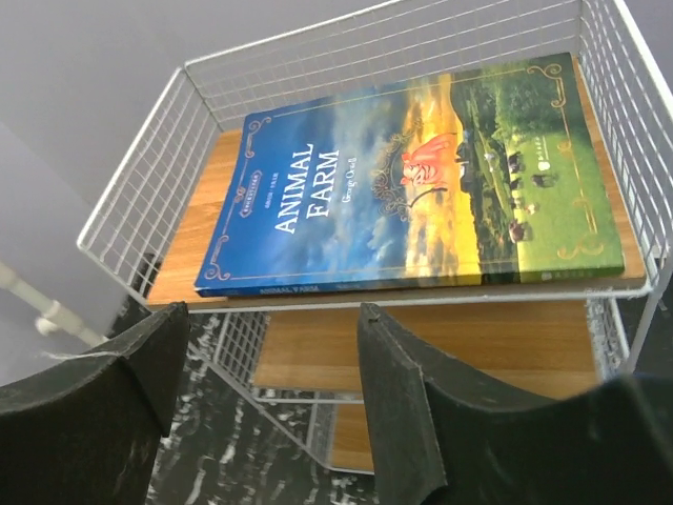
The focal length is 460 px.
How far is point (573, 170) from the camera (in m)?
0.22
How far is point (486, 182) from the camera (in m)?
0.23
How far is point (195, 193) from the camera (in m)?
0.38
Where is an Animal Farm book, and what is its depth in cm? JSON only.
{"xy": [417, 183], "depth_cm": 24.8}
